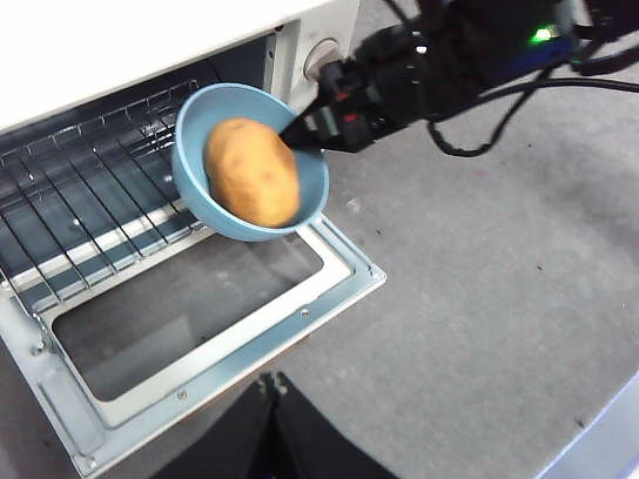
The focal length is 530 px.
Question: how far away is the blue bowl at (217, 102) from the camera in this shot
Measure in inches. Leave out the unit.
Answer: 16.4

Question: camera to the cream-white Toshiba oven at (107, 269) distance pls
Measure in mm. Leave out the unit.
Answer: 469

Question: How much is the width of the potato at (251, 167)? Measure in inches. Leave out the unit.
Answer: 2.8

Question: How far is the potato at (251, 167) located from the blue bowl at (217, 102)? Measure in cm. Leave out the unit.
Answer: 5.9

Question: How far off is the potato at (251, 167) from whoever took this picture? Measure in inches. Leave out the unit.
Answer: 16.1

